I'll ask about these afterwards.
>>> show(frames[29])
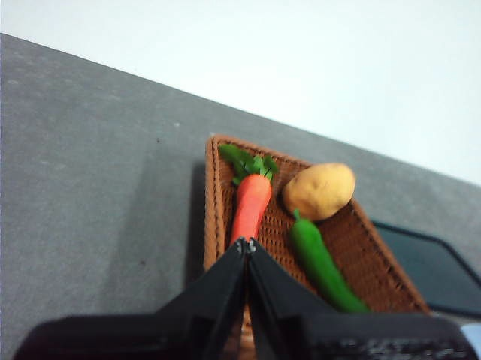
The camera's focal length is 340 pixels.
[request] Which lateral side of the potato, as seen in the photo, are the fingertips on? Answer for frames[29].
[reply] Left.
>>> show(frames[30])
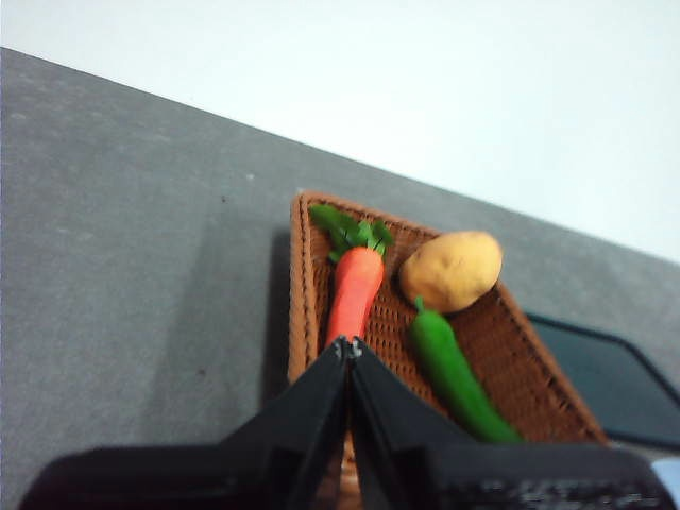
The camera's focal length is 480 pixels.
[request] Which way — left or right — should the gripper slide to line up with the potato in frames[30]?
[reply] Right.
